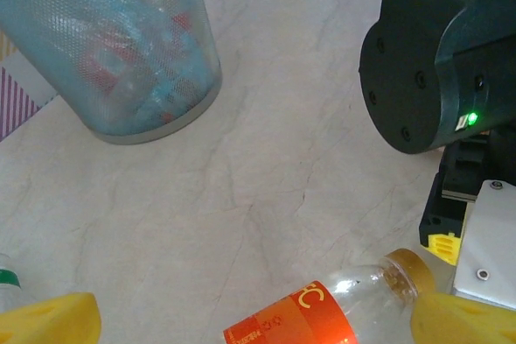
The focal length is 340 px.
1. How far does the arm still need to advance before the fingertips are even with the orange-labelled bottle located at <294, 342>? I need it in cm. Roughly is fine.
8cm
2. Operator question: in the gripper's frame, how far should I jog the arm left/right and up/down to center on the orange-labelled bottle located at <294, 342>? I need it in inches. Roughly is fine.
1in right / 4in down
